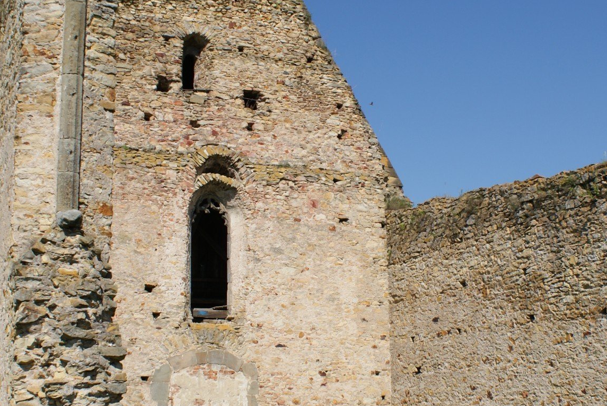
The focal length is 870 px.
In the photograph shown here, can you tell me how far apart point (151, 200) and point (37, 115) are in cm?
349

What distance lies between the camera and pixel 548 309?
1119cm

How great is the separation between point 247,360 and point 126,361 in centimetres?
181

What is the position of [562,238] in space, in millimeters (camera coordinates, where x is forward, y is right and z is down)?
(11078, 3375, 466)

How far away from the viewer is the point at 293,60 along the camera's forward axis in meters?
15.0

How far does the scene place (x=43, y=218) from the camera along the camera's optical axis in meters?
9.92

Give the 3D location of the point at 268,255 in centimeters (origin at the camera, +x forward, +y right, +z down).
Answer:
(1384, -55, 83)

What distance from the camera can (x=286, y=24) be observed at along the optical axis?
15.2 meters

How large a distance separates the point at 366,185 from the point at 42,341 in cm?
773

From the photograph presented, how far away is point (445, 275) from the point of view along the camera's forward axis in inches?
520

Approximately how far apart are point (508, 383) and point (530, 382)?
0.45 meters

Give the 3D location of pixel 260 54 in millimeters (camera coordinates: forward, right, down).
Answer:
(14799, -722, -2496)

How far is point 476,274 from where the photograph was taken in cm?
1254

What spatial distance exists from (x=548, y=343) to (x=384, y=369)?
363 cm

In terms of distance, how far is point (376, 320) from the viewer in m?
14.2

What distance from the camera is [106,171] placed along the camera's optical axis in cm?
1074

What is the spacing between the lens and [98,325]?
822 centimetres

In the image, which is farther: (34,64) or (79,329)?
(34,64)

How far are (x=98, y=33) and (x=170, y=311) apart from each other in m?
4.41

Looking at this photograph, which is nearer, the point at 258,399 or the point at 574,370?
the point at 574,370

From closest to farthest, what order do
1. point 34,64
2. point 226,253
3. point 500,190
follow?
point 34,64
point 500,190
point 226,253

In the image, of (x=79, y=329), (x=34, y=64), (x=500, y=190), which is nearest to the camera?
(x=79, y=329)

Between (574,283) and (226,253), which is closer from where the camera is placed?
(574,283)
